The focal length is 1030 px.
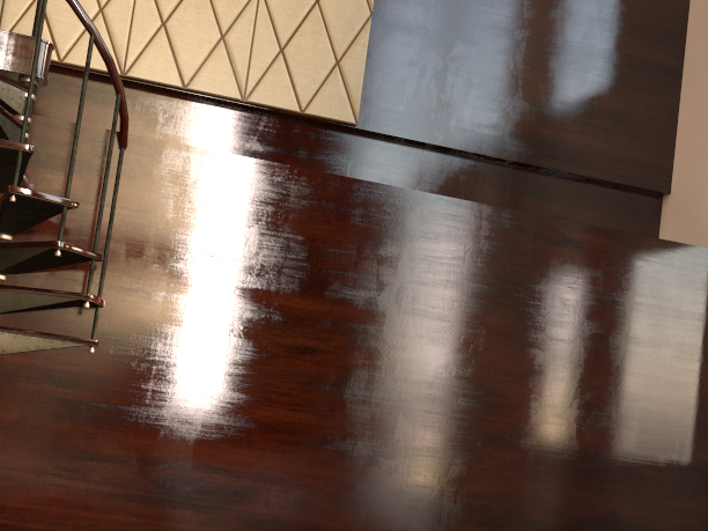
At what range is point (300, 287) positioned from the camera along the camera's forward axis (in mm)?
4532

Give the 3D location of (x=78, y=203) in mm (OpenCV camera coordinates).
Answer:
(-1067, -243, 3920)

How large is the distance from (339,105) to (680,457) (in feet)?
7.90

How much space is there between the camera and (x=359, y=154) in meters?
5.40

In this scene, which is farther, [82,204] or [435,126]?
[435,126]

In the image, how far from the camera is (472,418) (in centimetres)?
472

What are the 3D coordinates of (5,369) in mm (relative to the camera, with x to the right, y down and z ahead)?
(-1427, 424, 4090)

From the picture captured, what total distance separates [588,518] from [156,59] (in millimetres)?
3012

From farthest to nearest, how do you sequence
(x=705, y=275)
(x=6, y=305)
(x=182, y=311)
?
(x=705, y=275), (x=182, y=311), (x=6, y=305)

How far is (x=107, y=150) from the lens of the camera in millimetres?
4328

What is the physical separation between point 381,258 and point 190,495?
1.35 metres

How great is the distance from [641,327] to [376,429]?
143cm

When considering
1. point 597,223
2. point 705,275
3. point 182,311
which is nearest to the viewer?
point 182,311

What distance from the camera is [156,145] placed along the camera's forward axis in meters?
4.40

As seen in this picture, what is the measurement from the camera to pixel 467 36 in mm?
5597

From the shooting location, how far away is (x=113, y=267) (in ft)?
14.0

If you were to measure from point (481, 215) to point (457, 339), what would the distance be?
59cm

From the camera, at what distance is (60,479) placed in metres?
4.11

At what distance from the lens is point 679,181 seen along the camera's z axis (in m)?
5.83

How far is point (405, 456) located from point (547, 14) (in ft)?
8.65

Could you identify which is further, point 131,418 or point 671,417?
point 671,417

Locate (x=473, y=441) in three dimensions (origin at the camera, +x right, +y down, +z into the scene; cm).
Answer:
(55, 81, 471)

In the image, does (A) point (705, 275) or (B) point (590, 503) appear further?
(A) point (705, 275)
